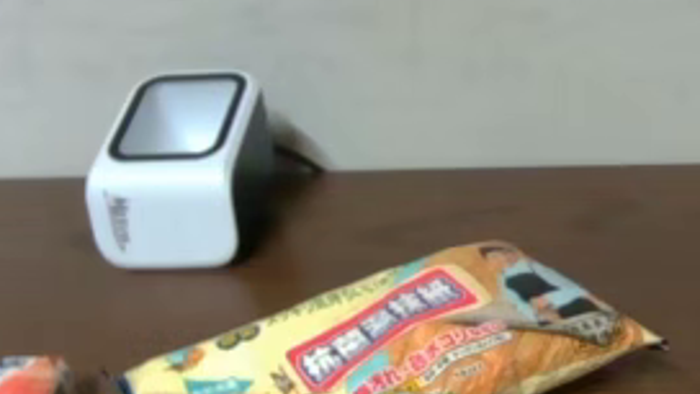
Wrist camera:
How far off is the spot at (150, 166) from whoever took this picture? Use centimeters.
51.7 centimeters
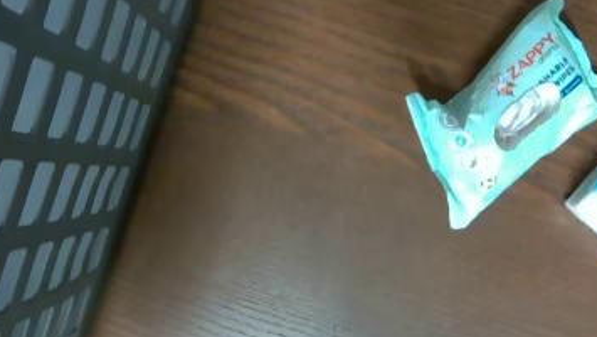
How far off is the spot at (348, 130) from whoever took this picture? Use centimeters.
34.5 centimeters
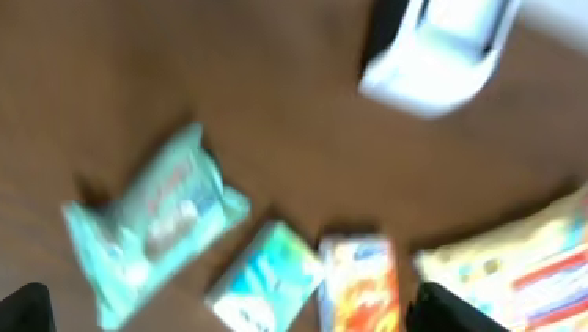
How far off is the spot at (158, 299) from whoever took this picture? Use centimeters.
34.8 centimeters
